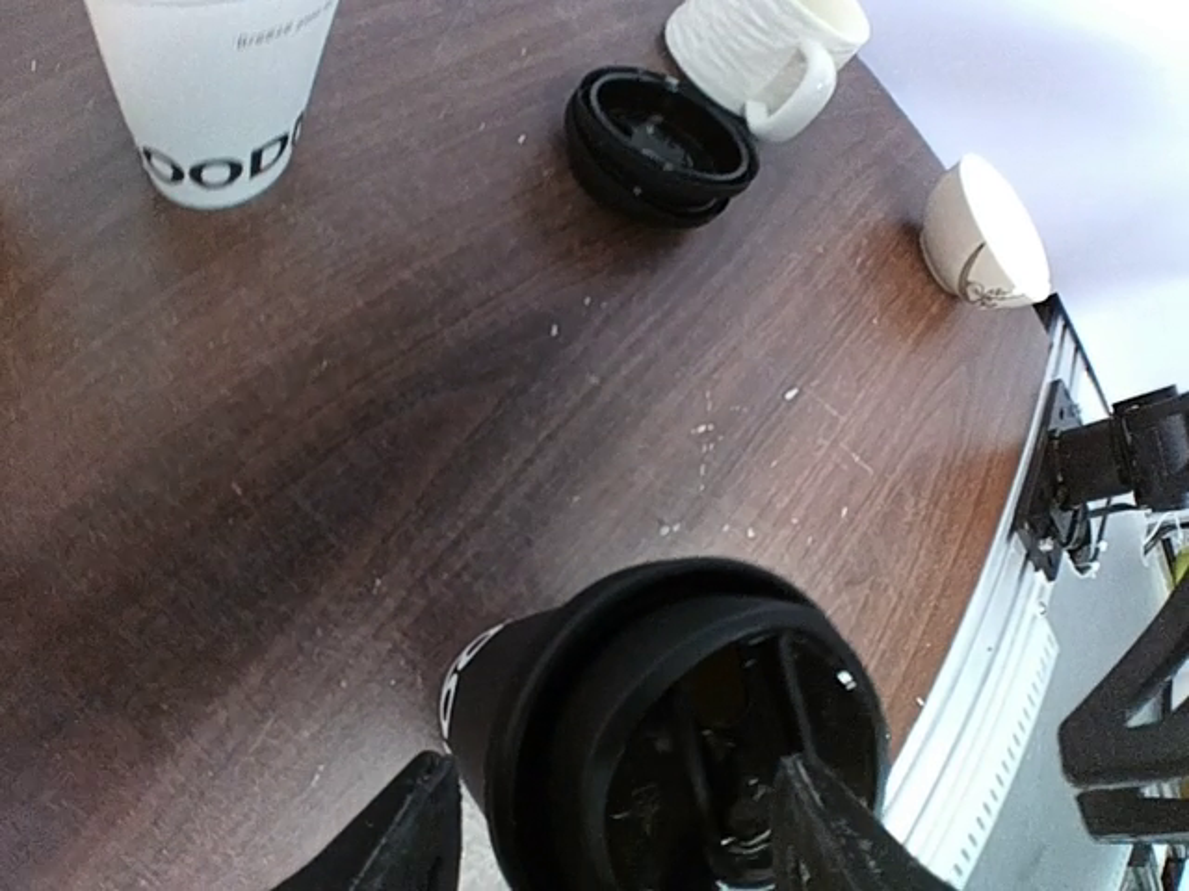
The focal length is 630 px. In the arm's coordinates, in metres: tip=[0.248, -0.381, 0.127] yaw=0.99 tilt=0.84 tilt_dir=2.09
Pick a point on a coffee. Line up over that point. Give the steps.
Coffee: pixel (679, 734)
Where the gripper would land: (618, 787)
Error right in the image ≈ 0.014 m
Error up in the image ≈ 0.008 m
Image right, in the arm's axes = (cos(yaw), sin(yaw)) = (cos(0.99), sin(0.99)) = (0.549, 0.836)
Image up, in the arm's axes = (-sin(yaw), cos(yaw)) = (-0.836, 0.549)
Move = error right * image right + error up * image up = 0.014 * (0.549, 0.836) + 0.008 * (-0.836, 0.549) = (0.001, 0.016) m
Target = tip + move = (0.248, -0.381) + (0.001, 0.016) = (0.249, -0.365) m
Length of the move = sqrt(0.001^2 + 0.016^2) = 0.016 m
Lined up before moving (within 0.02 m)? 0.016 < 0.02, so yes
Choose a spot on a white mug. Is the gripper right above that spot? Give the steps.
White mug: pixel (766, 52)
Where the gripper would land: (618, 787)
Error right in the image ≈ 0.117 m
Error up in the image ≈ 0.322 m
Image right, in the arm's axes = (cos(yaw), sin(yaw)) = (cos(0.99), sin(0.99)) = (0.549, 0.836)
Image up, in the arm's axes = (-sin(yaw), cos(yaw)) = (-0.836, 0.549)
Move = error right * image right + error up * image up = 0.117 * (0.549, 0.836) + 0.322 * (-0.836, 0.549) = (-0.205, 0.275) m
Target = tip + move = (0.248, -0.381) + (-0.205, 0.275) = (0.043, -0.106) m
Length of the move = sqrt((-0.205)^2 + 0.275^2) = 0.343 m
Lined up (within 0.02 m)? 0.343 >= 0.02, so no
